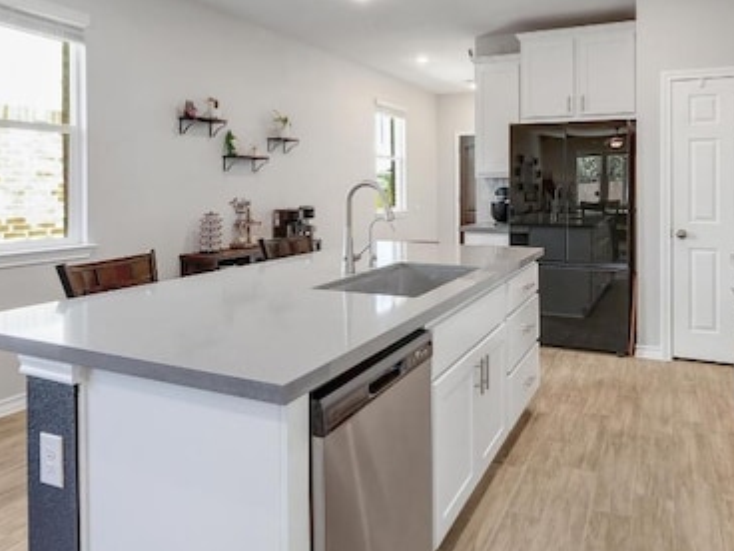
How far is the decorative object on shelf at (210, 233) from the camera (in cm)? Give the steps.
Edges: (211, 210), (211, 251)
Physical size ≈ 30.0 cm
Apparent size = 251 - 210 = 41 px
Focal length ≈ 600 px
Distance from the camera = focal length · physical size / apparent size = 600 · 30.0 / 41 = 439.0 cm
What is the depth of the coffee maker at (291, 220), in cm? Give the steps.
Edges: (272, 217), (314, 217)
Physical size ≈ 36.2 cm
Apparent size = 314 - 272 = 42 px
Distance from the camera = focal length · physical size / apparent size = 600 · 36.2 / 42 = 517.1 cm
